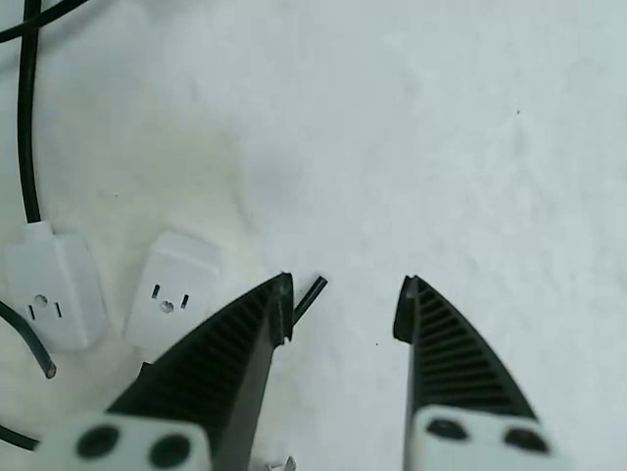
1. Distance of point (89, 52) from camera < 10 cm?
no
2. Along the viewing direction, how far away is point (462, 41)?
15.9 cm
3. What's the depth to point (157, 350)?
19.1 cm
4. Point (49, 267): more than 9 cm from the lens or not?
yes
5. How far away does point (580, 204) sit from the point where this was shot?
17.1 cm
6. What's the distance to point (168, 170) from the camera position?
18.4 cm
